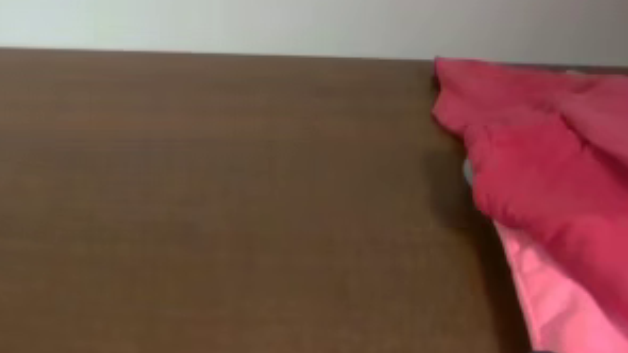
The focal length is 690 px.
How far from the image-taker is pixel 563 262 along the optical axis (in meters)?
0.37

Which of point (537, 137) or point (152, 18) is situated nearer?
point (537, 137)

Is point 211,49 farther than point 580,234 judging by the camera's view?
Yes

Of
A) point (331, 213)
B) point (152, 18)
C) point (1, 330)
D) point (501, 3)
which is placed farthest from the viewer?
point (501, 3)

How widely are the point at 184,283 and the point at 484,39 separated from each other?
0.41 metres

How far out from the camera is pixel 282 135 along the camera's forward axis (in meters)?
0.51

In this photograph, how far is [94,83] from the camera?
0.54 meters

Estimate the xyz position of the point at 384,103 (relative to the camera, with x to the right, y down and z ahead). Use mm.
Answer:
(53, -59, 566)

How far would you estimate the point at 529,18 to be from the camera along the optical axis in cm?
64.9

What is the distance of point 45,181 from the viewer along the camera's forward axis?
1.379 feet

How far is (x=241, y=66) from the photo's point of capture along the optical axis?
23.64 inches

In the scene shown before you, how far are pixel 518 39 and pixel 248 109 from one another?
0.898ft

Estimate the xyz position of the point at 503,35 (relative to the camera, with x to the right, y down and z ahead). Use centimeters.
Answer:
(16.6, -12.8, 65.5)

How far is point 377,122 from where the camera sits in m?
0.54

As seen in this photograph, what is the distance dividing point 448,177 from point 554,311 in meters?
0.15

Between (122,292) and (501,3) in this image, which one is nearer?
(122,292)

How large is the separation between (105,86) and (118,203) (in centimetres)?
16.5

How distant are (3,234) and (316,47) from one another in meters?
0.35

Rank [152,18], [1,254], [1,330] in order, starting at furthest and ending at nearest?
[152,18] → [1,254] → [1,330]

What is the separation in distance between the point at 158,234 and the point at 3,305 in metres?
0.10

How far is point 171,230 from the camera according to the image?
39.7 cm

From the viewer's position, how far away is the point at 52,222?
388 millimetres

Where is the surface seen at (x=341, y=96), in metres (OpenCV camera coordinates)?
(0.020, -0.065, 0.570)
